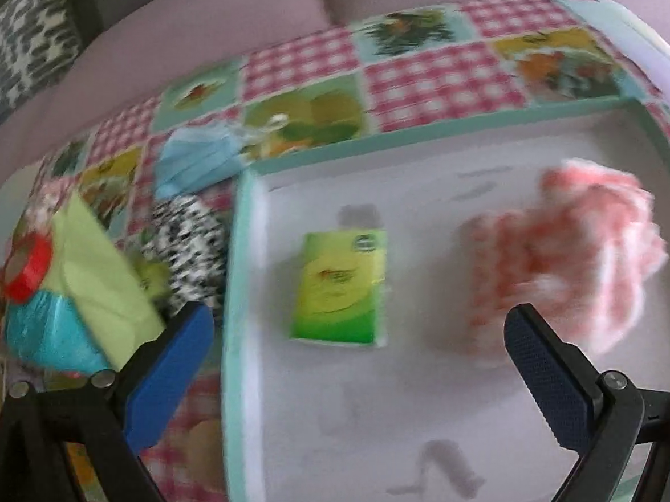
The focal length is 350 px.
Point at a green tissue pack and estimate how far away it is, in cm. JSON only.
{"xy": [341, 285], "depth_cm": 18.0}
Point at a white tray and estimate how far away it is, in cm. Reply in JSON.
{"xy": [247, 313], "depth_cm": 19.9}
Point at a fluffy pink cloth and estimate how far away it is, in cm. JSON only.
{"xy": [567, 249], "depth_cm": 13.9}
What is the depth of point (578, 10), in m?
0.300
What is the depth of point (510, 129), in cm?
21.5
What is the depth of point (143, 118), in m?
0.363
